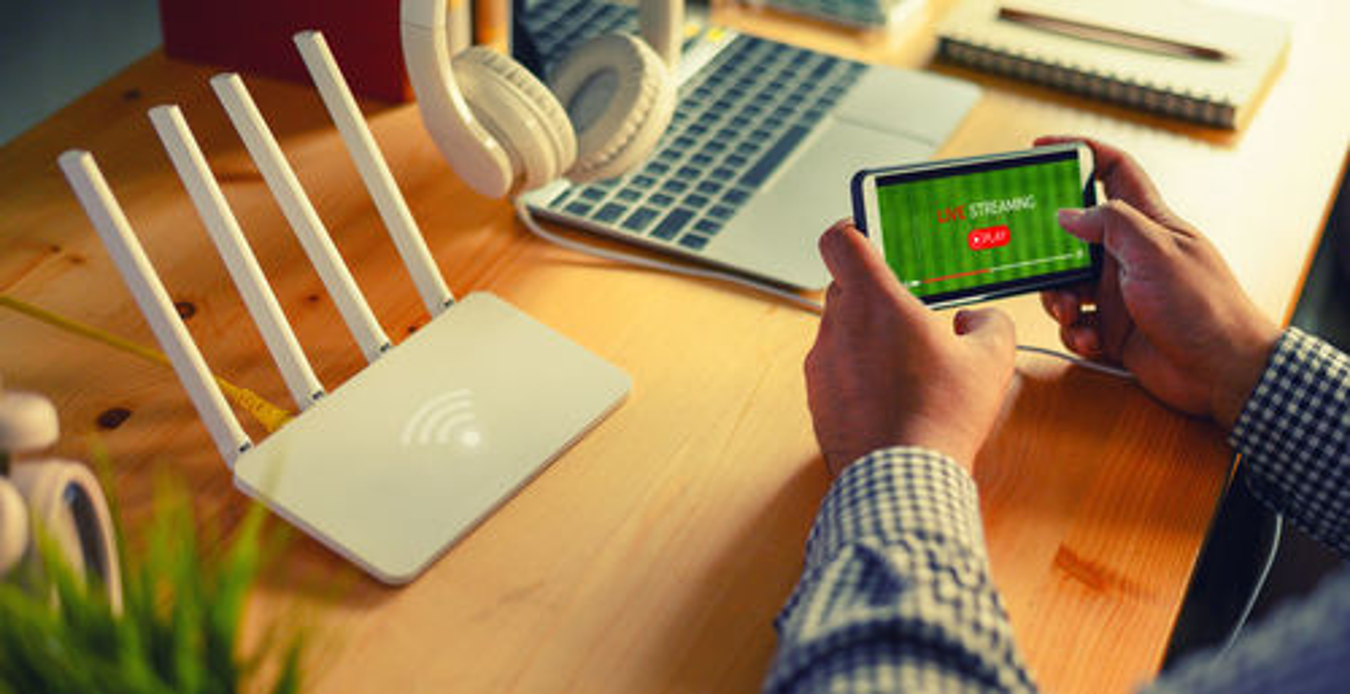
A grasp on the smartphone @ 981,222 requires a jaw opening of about 77 mm.
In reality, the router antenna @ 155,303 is 14 mm wide.
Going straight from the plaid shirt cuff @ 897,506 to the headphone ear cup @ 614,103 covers 328 mm.
